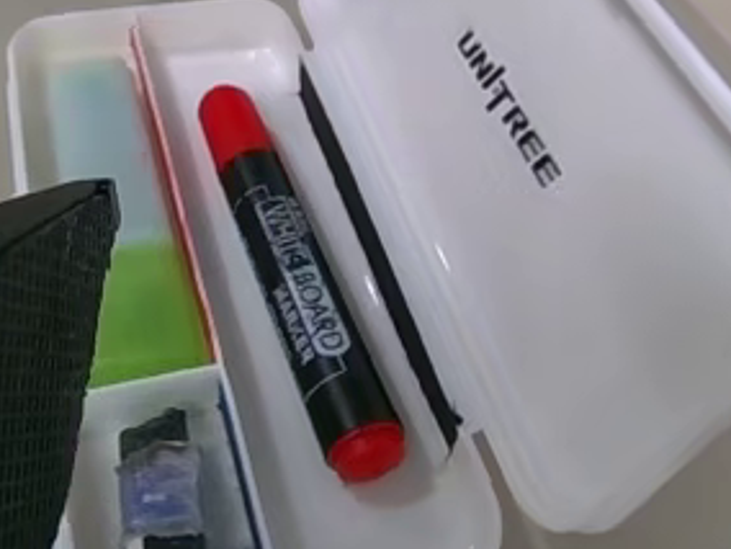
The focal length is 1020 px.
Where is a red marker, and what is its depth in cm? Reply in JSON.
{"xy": [351, 411], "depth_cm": 21.7}
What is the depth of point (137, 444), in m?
0.21
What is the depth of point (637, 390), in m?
0.19
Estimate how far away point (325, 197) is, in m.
0.29
